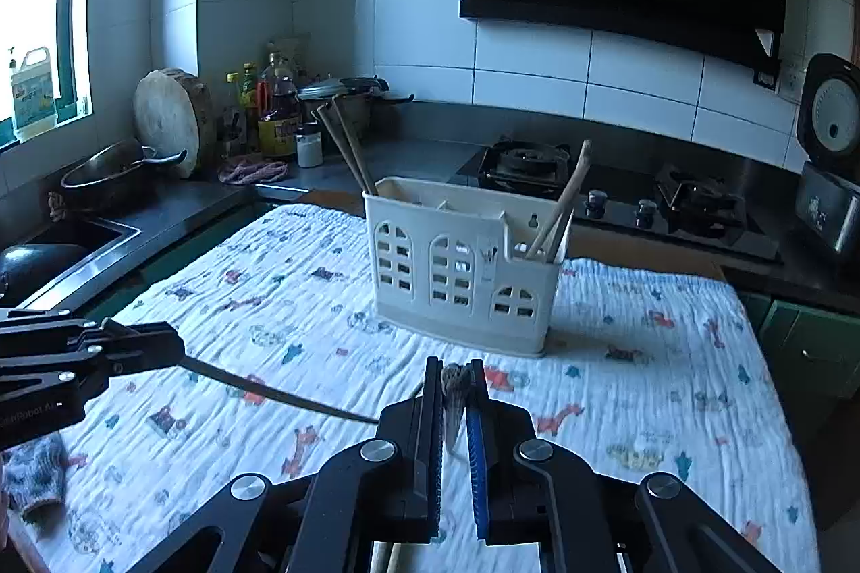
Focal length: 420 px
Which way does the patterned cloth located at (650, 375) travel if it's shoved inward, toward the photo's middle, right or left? left
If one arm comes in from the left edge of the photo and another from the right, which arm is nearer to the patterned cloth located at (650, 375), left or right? right
